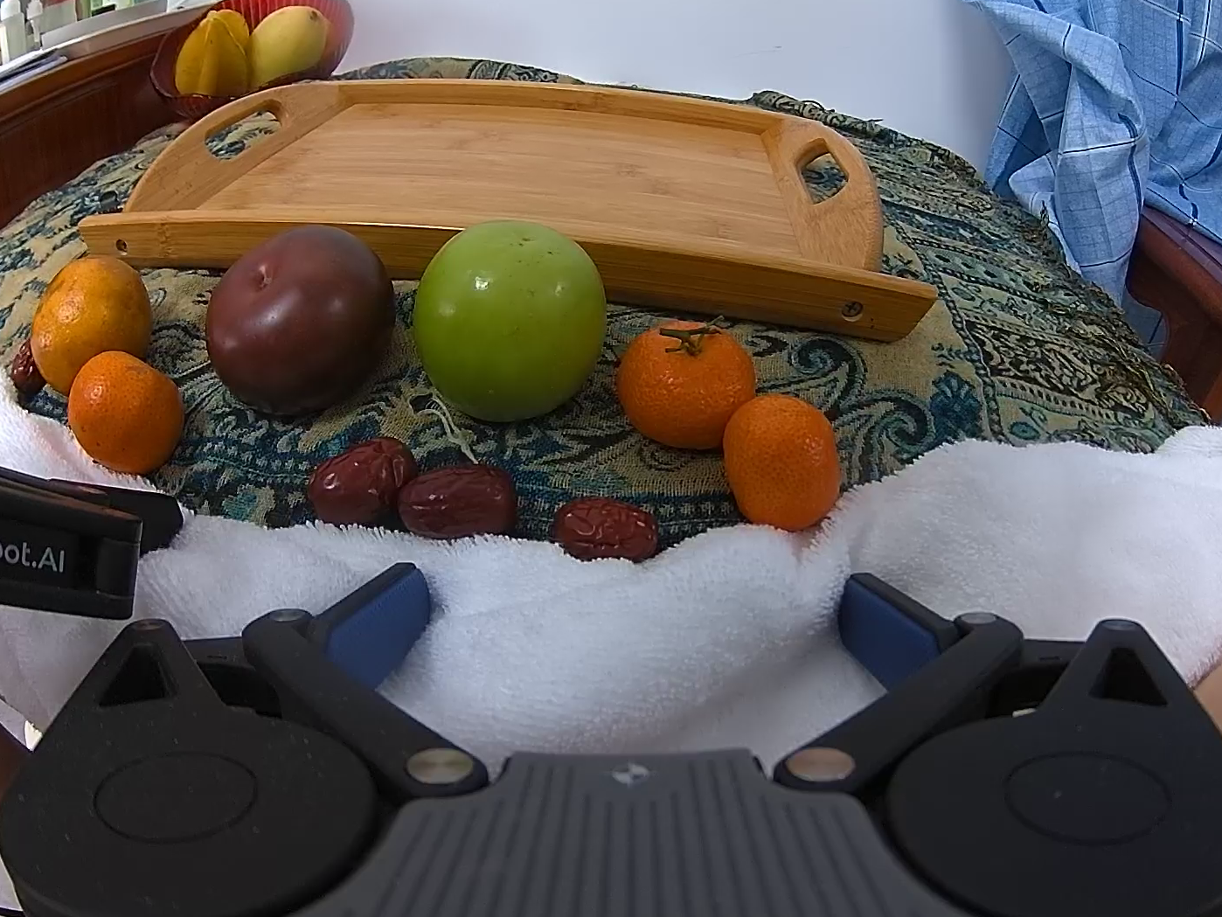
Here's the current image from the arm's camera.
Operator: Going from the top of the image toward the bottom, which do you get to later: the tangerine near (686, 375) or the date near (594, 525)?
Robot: The date.
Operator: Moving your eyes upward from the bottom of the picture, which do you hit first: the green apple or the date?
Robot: The date.
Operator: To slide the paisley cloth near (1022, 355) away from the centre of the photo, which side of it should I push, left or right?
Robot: Left.
